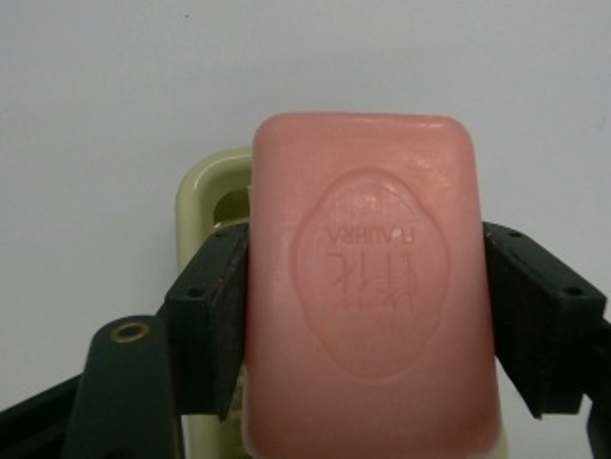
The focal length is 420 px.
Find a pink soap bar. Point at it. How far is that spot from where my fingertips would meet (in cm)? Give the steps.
Where the fingertips would meet: at (354, 257), depth ≈ 11.4 cm
Pink soap bar: at (371, 368), depth ≈ 7.8 cm
Forward = object depth - fingertip depth = 7.8 - 11.4 = -3.6 cm
Right of the fingertips ≈ 0.0 cm
Down from the fingertips ≈ 1.8 cm
Distance = sqrt(forward^2 + right^2 + down^2) = sqrt((-3.6)^2 + 0.0^2 + 1.8^2) = 4.0 cm
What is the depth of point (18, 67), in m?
0.197
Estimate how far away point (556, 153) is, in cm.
18.9
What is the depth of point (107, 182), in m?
0.175
